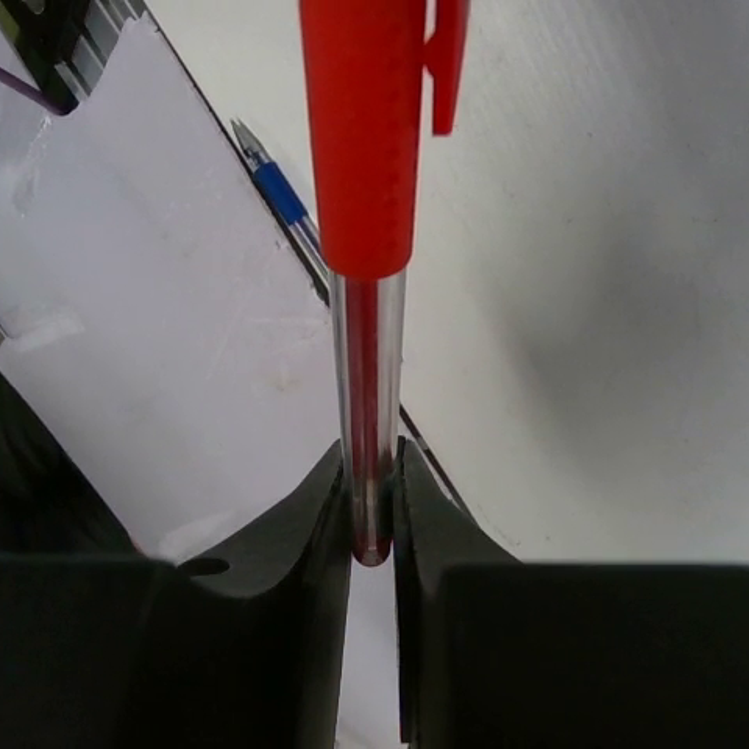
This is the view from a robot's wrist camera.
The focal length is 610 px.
Tell me how far the end effector's fingertips are from the red pen near (369,155). Report lengths in inches.
Something like 3.7 inches.
